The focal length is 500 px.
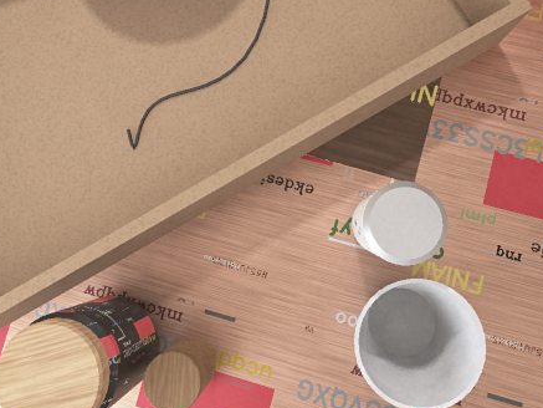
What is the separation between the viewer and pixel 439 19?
445 mm

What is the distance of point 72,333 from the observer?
35.6 centimetres

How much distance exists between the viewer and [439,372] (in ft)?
1.278

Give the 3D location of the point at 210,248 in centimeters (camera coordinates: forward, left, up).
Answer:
(46.1, 5.5, -3.9)

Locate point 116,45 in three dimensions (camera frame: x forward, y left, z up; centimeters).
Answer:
(47.7, 15.1, 15.4)

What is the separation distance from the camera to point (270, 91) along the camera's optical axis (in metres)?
0.459

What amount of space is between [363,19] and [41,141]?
0.327m

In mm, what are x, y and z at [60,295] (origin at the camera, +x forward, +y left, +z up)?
(474, 196, -84)

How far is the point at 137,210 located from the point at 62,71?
15.7 cm

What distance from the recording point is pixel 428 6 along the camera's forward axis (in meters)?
0.446

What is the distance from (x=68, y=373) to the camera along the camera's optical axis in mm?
355

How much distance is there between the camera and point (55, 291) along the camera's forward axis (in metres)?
0.441

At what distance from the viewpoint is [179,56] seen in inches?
18.48

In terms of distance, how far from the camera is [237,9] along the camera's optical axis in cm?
46.5
